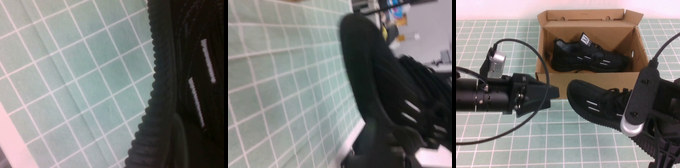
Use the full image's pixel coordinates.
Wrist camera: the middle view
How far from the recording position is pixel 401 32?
2.229 m

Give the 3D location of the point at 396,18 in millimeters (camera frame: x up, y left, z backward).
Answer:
(550, -470, -1722)

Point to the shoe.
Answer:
[382,88]

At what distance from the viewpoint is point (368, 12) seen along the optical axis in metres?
0.867

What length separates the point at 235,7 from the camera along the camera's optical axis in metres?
0.267

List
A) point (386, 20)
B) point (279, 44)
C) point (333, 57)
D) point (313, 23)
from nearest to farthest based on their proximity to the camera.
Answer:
point (279, 44) → point (313, 23) → point (333, 57) → point (386, 20)

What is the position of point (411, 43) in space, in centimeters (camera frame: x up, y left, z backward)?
(45.5, -75.7, -222.6)

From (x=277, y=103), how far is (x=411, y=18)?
2.131 meters

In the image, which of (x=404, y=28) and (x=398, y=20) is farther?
(x=404, y=28)

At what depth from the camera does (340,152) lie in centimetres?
7.2

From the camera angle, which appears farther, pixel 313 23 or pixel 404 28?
pixel 404 28

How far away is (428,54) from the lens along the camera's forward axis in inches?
86.63

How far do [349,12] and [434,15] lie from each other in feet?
5.702

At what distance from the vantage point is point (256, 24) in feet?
0.974

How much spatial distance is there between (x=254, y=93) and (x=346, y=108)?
319 mm

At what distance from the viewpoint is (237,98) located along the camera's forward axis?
0.847 feet

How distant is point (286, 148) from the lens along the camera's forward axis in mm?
334

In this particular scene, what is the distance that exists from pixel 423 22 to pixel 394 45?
2.497ft
